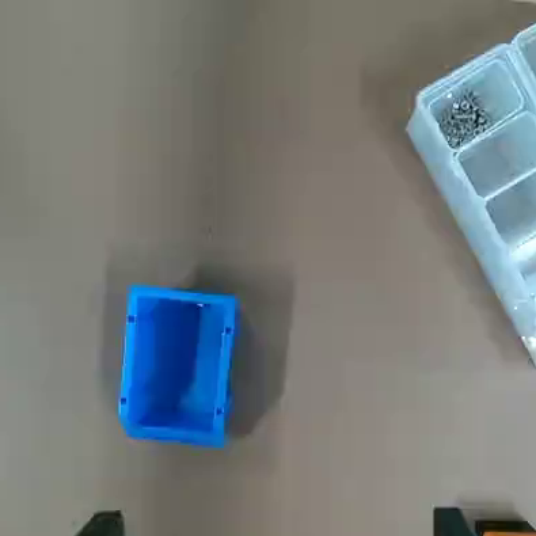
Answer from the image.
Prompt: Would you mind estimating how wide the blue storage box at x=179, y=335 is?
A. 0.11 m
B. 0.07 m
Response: A.

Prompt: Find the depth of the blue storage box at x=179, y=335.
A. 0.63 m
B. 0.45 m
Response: A.

